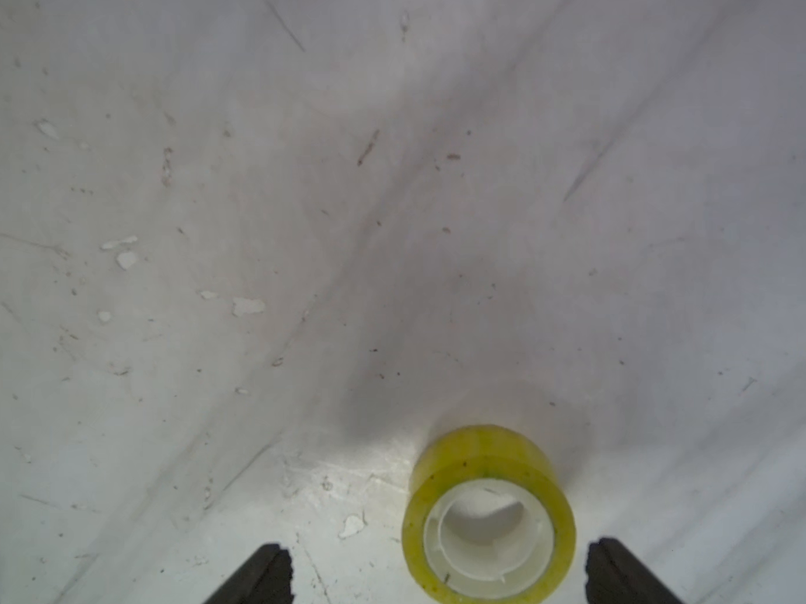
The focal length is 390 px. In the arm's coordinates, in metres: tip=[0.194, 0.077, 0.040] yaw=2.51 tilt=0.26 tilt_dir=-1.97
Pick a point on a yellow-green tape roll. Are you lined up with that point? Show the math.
Yellow-green tape roll: pixel (487, 520)
Going straight down, the gripper lands at: (440, 525)
Error right in the image: about 0.014 m
Error up in the image: about -0.009 m
Image right, in the arm's axes = (cos(yaw), sin(yaw)) = (cos(2.51), sin(2.51)) = (-0.807, 0.590)
Image up, in the arm's axes = (-sin(yaw), cos(yaw)) = (-0.590, -0.807)
Move = error right * image right + error up * image up = 0.014 * (-0.807, 0.590) + (-0.009) * (-0.590, -0.807) = (-0.006, 0.016) m
New position = tip + move = (0.194, 0.077) + (-0.006, 0.016) = (0.188, 0.093) m
Length of the move = sqrt((-0.006)^2 + 0.016^2) = 0.017 m
Lined up (within 0.02 m)? 0.017 < 0.02, so yes
